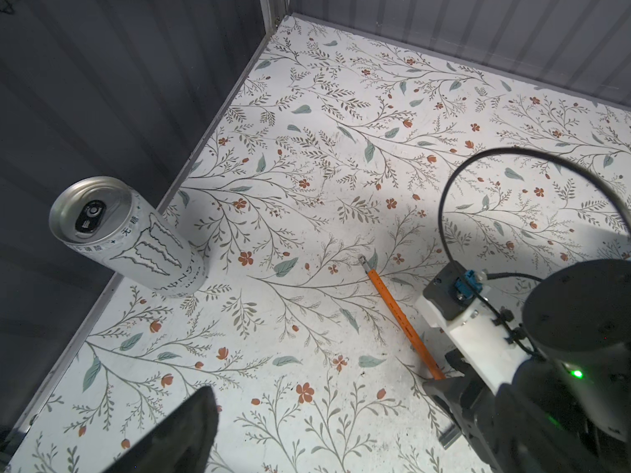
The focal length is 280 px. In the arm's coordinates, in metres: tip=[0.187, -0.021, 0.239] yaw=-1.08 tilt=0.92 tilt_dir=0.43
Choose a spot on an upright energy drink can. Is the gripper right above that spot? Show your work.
Upright energy drink can: pixel (127, 238)
Spot straight below the gripper: (335, 392)
Gap right in the image ≈ -0.161 m
Gap up in the image ≈ 0.098 m
Image right, in the arm's axes = (cos(yaw), sin(yaw)) = (cos(-1.08), sin(-1.08)) = (0.471, -0.882)
Image up, in the arm's axes = (-sin(yaw), cos(yaw)) = (0.882, 0.471)
Move = gap right · image right + gap up · image up = -0.161 · (0.471, -0.882) + 0.098 · (0.882, 0.471) = (0.011, 0.188) m
Target = tip + move = (0.187, -0.021) + (0.011, 0.188) = (0.198, 0.167) m
Distance to move = √(0.011² + 0.188²) = 0.188 m
Lined up (within 0.02 m)? 0.188 ≥ 0.02, so no
